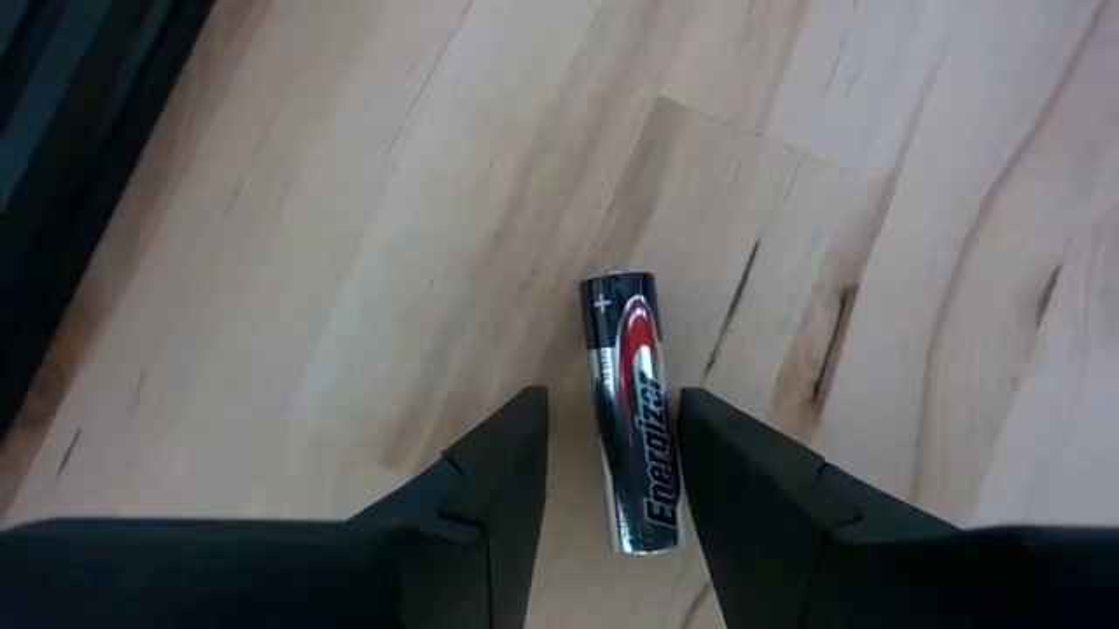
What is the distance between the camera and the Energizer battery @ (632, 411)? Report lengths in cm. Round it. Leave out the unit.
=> 10
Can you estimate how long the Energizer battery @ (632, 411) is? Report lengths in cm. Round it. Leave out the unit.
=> 5
